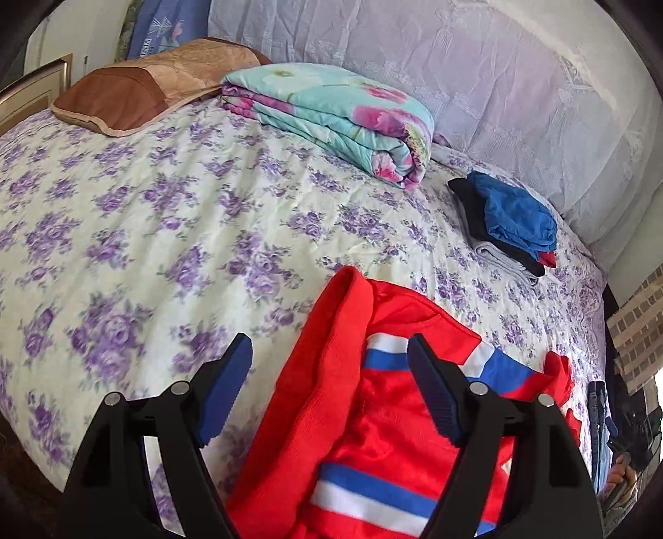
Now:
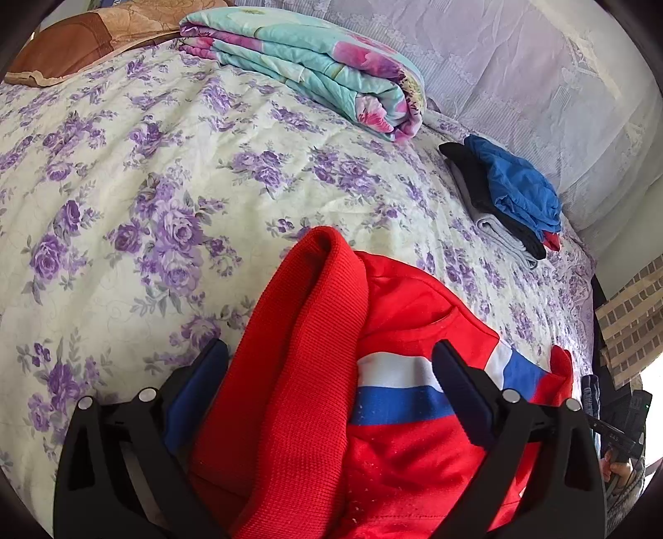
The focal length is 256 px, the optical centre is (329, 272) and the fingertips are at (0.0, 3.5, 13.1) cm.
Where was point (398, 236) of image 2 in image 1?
[398, 267]
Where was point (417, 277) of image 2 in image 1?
[405, 294]
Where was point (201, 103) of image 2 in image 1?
[262, 176]
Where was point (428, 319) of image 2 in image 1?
[412, 322]
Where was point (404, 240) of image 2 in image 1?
[402, 270]
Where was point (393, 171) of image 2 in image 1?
[400, 218]
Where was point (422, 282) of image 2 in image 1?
[409, 296]
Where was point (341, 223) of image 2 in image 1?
[359, 261]
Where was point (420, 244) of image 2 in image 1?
[415, 272]
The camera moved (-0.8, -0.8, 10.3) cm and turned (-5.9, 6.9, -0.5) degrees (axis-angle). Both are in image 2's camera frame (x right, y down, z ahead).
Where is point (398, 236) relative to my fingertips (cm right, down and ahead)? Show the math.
Same point in image 1: (398, 267)
Lens distortion: small
Corrected for the turn = (398, 267) rotated by (5.9, -6.9, 0.5) degrees = (366, 241)
Shift in x = 366 - 398 = -32 px
Pixels from centre = 366 - 329 = 37 px
Depth = (focal length * move right - pixels from centre * move ahead) / shift = (256 * (-0.8) - 37 * 10.3) / (-32) = (-204.8 - 381.1) / (-32) = -585.9 / (-32) = 18.3 cm
Right of the camera ≈ 5.1 cm
Down from the camera ≈ -2.7 cm
From the fingertips = (right, down, depth) - fingertips = (5.1, -2.7, 18.3) - (0.0, 3.5, 13.1) = (5.1, -6.2, 5.2) cm
Would closing now pinch that exact spot? no
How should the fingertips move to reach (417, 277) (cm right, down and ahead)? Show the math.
Same point in image 1: (405, 294)
Lens distortion: small
Corrected for the turn = (405, 294) rotated by (5.9, -6.9, 0.5) degrees = (372, 268)
Shift in x = 372 - 417 = -45 px
Pixels from centre = 372 - 329 = 43 px
Depth = (focal length * move right - pixels from centre * move ahead) / shift = (256 * (-0.8) - 43 * 10.3) / (-45) = (-204.8 - 442.9) / (-45) = -647.7 / (-45) = 14.4 cm
Right of the camera ≈ 5.2 cm
Down from the camera ≈ 0.3 cm
From the fingertips = (right, down, depth) - fingertips = (5.2, 0.3, 14.4) - (0.0, 3.5, 13.1) = (5.2, -3.2, 1.3) cm
Would closing now pinch that exact spot? no
